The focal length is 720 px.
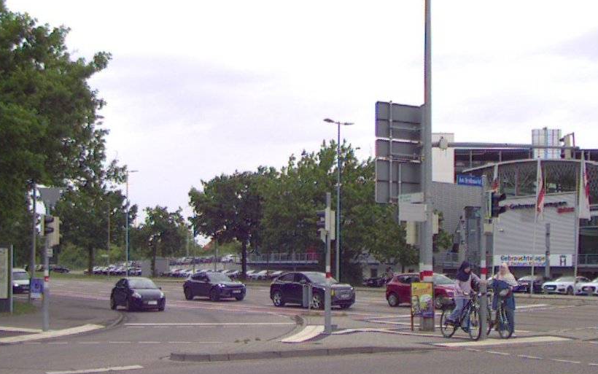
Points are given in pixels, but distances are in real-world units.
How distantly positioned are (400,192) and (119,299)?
15716mm

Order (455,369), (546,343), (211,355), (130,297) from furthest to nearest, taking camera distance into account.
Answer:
(130,297), (546,343), (211,355), (455,369)

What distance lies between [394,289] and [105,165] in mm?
16481

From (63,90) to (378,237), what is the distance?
36006 mm

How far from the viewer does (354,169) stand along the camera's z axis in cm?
6457

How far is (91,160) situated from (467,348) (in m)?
28.7

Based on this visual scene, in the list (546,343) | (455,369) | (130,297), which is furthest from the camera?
(130,297)

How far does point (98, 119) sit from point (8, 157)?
41.1ft

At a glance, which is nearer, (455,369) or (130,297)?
(455,369)

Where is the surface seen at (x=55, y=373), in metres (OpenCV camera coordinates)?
(-3.25, 2.38, 9.12)

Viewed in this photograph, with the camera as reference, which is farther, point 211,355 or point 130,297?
point 130,297

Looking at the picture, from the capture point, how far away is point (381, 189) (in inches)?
835

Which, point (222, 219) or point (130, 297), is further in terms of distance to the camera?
point (222, 219)

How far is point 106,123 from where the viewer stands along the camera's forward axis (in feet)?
117

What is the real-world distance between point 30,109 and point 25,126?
1.82ft

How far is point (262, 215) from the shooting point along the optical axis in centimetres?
6451

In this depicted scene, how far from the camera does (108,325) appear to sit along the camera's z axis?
19300mm

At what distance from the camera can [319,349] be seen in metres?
12.3

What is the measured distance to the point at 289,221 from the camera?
206ft

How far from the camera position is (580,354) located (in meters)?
12.6

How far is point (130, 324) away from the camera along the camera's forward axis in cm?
2002

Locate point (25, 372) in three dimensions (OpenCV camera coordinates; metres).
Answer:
(-3.71, 2.40, 9.26)

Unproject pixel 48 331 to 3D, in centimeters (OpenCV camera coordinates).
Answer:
(-633, 348, 1738)
